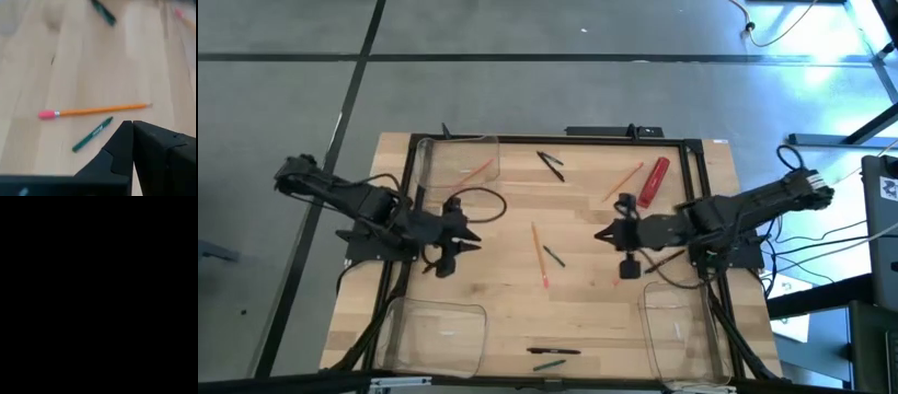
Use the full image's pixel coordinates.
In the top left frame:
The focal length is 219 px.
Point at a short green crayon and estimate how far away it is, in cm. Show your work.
Position in the image: (93, 134)
Edges: (72, 151), (112, 117)
Size in the image = √((112 - 72)² + (151 - 117)²) = 52 px
Physical size ≈ 9.0 cm
Depth = focal length · physical size / size in the image = 219 · 9.0 / 52 = 37.9 cm
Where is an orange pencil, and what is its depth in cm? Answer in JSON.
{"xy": [93, 111], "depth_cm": 37.5}
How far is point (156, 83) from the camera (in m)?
0.446
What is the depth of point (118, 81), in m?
0.426
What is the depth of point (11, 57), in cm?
39.7
